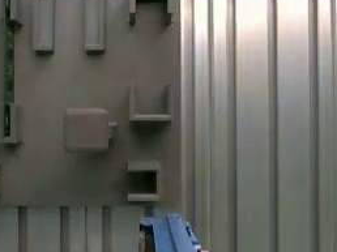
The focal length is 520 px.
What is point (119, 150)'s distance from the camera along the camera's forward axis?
482mm

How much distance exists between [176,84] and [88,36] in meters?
0.093

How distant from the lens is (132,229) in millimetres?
486

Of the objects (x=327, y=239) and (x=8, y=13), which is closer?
(x=8, y=13)

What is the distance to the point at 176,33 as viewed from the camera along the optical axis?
1.597ft

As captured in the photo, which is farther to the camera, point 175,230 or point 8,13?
point 8,13

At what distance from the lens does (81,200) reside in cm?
47.9

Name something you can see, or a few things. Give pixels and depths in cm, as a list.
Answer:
- grey fixture plate (67, 175): 47.8 cm

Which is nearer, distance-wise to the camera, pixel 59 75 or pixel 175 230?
pixel 175 230

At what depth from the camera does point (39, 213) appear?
48.1 centimetres

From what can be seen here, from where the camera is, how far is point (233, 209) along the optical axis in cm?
49.2

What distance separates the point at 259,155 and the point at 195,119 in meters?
0.070

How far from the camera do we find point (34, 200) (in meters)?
0.476

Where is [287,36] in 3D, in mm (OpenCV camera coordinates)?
(114, -86, 499)

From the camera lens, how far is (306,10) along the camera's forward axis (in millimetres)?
500

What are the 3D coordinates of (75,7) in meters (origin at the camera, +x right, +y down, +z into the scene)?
(-0.087, -0.110, 0.478)

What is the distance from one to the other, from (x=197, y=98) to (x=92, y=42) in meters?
0.112
